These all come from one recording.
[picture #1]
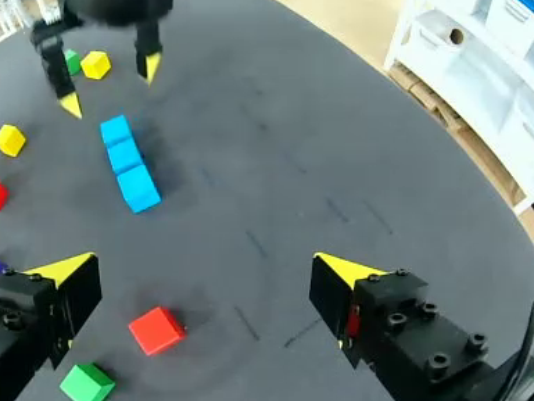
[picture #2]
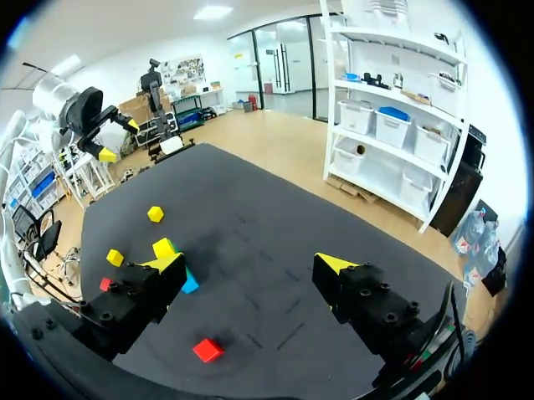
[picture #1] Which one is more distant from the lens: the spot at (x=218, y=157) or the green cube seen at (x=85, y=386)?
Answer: the spot at (x=218, y=157)
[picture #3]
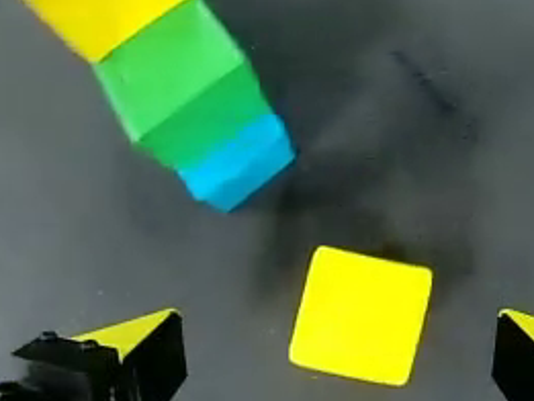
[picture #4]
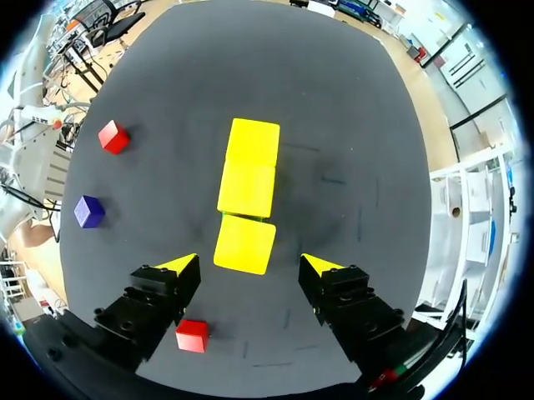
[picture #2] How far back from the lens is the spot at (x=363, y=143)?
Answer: around 134.0 centimeters
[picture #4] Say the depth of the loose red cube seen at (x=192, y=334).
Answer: around 13.3 centimeters
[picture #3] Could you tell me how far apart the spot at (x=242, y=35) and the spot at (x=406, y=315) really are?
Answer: around 11.4 centimeters
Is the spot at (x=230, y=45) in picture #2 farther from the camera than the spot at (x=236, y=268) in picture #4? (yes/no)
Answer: yes
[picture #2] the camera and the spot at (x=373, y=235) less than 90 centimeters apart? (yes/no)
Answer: yes
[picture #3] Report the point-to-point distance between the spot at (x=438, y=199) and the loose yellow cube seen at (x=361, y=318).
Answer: around 5.3 centimeters
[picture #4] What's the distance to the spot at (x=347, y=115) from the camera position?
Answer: around 21.4 centimeters
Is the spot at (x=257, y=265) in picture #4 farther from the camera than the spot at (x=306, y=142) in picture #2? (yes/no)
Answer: no
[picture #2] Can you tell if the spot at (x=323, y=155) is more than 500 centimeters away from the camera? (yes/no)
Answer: no
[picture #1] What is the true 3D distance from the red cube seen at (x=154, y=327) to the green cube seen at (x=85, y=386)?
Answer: around 8.3 centimeters
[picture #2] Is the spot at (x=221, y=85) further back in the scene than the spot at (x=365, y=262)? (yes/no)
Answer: yes
